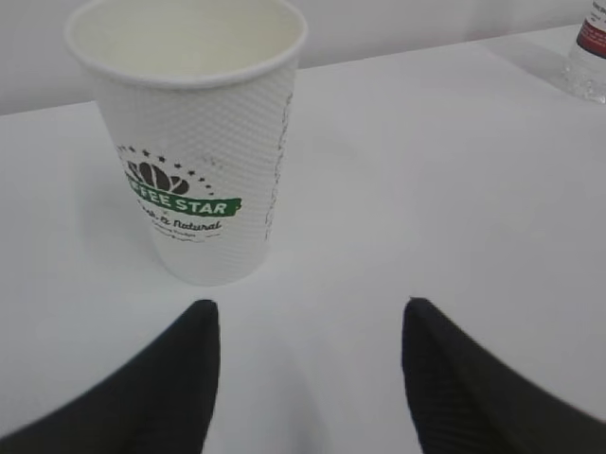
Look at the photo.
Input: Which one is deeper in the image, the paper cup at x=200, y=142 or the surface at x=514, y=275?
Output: The surface at x=514, y=275
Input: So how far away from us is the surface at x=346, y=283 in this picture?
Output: 9.2 inches
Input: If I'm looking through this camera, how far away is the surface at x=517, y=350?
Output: 8.2 inches
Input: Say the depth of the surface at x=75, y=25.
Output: 6.4 inches
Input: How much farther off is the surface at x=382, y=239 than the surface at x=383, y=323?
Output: 1.6 inches
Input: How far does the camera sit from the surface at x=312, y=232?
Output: 10.2 inches
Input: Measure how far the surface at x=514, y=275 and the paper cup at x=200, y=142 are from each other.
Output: 7.0 inches
